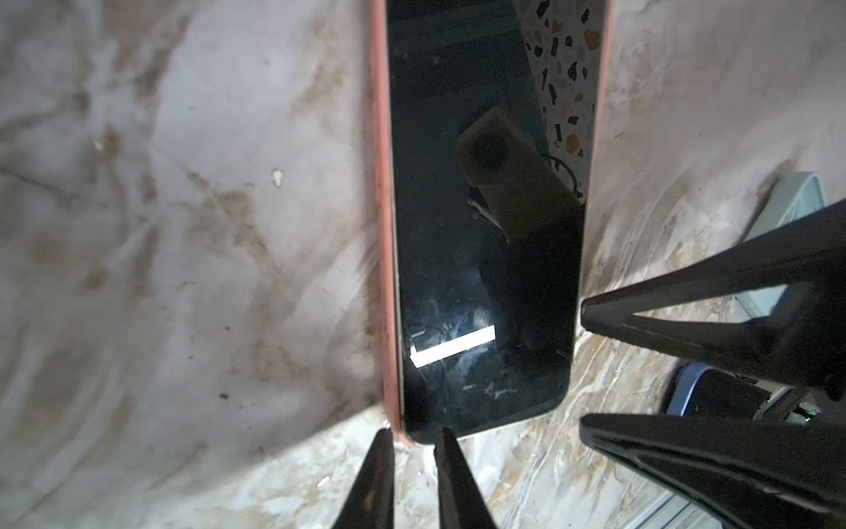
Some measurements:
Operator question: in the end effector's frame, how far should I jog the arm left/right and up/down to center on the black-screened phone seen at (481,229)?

Aligning the claw with the black-screened phone seen at (481,229) in the tool frame takes 2.2 centimeters to the right and 5.7 centimeters up.

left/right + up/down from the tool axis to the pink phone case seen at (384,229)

0.9 centimeters to the left and 5.9 centimeters up, roughly.

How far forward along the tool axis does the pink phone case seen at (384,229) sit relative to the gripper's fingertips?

2.7 centimeters in the pointing direction.

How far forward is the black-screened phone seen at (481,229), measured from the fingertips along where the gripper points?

Looks like 3.2 centimeters.

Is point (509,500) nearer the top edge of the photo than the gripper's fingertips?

No.

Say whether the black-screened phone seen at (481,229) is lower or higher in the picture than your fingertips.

The black-screened phone seen at (481,229) is higher in the picture.

